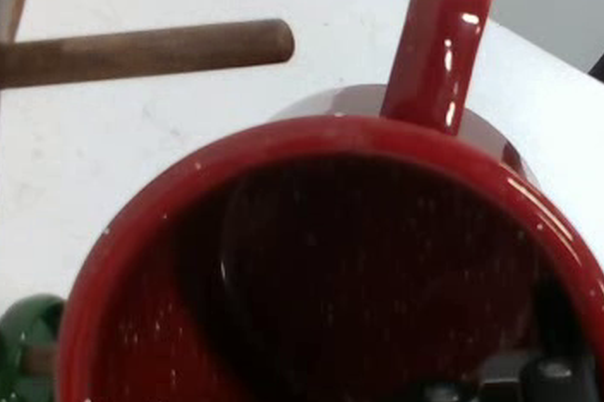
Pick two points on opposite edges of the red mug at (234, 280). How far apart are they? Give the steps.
True size ≈ 7.9 cm
Edge pixels: (60, 339), (527, 183)
Apparent size = √((527 − 60)² + (339 − 183)²) = 492 px
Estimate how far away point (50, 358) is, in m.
0.30
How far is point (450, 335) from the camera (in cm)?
23.3
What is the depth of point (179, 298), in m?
0.21
